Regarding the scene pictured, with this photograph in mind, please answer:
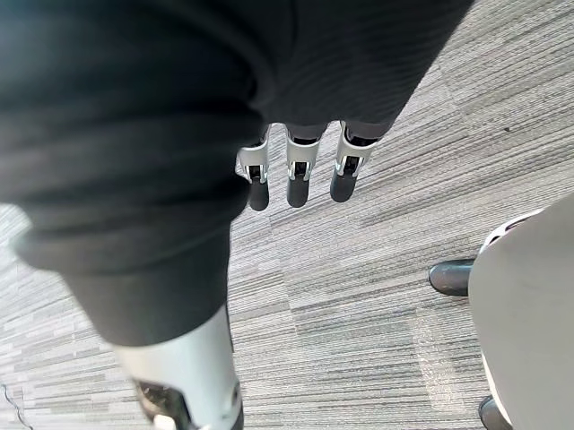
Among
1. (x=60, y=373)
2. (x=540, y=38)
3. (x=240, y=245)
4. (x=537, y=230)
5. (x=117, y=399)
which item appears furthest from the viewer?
(x=60, y=373)

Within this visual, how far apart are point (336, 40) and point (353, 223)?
560 millimetres

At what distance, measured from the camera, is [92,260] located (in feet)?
0.159

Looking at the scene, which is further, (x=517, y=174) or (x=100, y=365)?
(x=100, y=365)

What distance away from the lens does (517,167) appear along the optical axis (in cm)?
46.9

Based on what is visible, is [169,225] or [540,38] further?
[540,38]

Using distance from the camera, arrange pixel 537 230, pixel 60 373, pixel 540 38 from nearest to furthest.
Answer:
pixel 537 230
pixel 540 38
pixel 60 373

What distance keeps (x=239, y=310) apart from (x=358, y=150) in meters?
0.665

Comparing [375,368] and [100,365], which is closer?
[375,368]

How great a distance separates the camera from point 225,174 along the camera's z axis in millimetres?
55

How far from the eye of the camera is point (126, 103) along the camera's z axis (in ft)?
0.133

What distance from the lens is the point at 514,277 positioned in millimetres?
168

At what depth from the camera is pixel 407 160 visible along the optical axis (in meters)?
0.552

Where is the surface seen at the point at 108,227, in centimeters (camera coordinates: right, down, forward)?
(-3.0, 0.0, 4.7)

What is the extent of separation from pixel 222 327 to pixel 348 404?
642mm

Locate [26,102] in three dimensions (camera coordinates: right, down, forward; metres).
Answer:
(-0.036, -0.017, 0.037)

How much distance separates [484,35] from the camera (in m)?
0.506

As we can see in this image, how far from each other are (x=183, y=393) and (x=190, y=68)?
67 millimetres

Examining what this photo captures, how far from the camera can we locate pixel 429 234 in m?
0.526

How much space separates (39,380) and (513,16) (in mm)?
2009

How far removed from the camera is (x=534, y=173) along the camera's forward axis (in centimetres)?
45.7

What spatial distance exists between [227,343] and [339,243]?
55.7cm

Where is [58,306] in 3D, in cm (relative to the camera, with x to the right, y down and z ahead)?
(-96.6, 35.3, 117.2)
